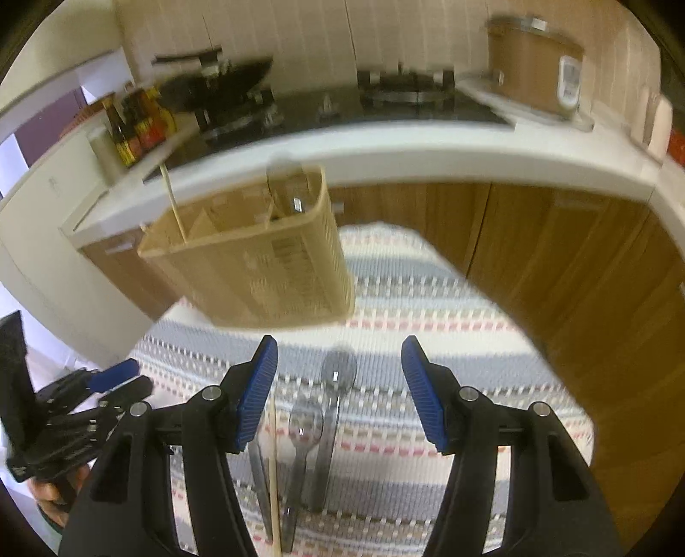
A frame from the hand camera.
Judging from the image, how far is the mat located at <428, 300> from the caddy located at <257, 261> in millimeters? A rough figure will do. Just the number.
181
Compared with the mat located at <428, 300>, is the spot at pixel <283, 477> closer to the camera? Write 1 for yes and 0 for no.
1
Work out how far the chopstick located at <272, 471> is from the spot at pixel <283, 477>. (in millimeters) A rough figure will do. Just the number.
13
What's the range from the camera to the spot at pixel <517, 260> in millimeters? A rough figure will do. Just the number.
457
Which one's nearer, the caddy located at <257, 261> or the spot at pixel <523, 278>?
caddy located at <257, 261>
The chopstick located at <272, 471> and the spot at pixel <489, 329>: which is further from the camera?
spot at pixel <489, 329>
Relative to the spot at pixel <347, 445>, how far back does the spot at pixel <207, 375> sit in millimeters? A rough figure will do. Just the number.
68
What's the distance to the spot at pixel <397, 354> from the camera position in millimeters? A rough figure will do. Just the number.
249
